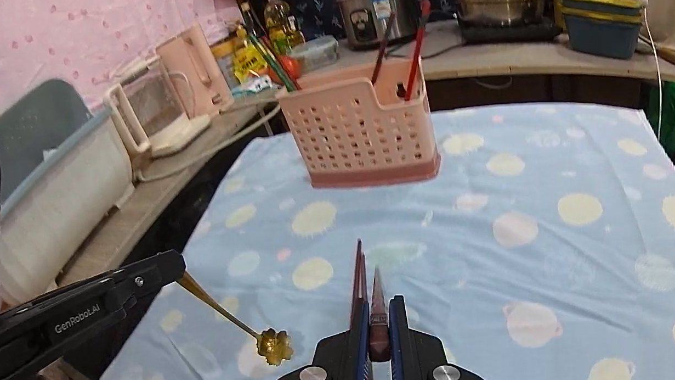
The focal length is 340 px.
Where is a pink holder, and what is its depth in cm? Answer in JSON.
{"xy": [355, 132], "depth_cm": 40.9}
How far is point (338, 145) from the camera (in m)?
0.430
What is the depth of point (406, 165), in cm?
42.9
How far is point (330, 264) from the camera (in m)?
0.361
